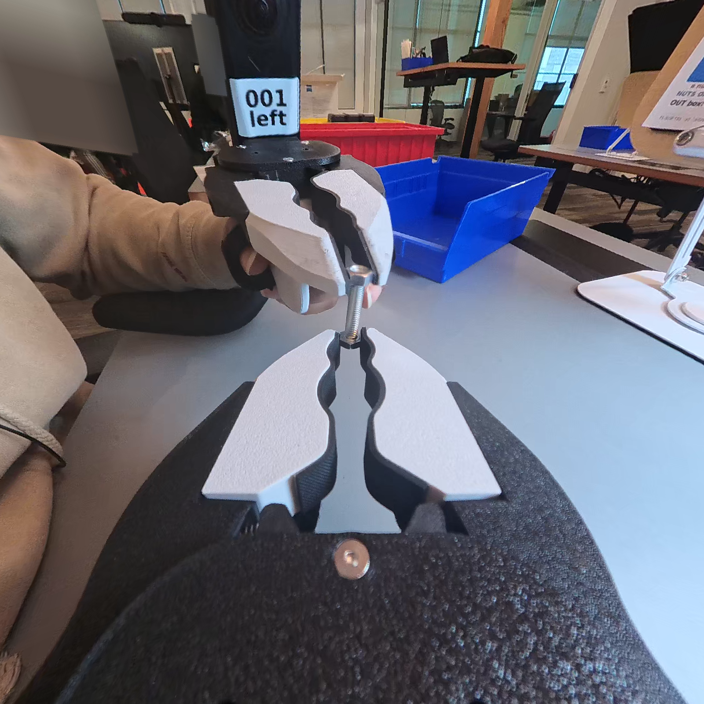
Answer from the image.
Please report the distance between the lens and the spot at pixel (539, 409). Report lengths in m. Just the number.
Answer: 0.234
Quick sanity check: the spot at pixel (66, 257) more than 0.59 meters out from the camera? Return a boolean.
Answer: false
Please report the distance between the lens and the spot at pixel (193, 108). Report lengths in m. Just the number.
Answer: 2.389
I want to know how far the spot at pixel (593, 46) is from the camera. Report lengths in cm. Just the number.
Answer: 357.2
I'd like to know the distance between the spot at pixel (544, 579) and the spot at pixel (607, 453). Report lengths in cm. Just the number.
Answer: 21.3
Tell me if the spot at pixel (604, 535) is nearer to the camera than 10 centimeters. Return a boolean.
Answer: false
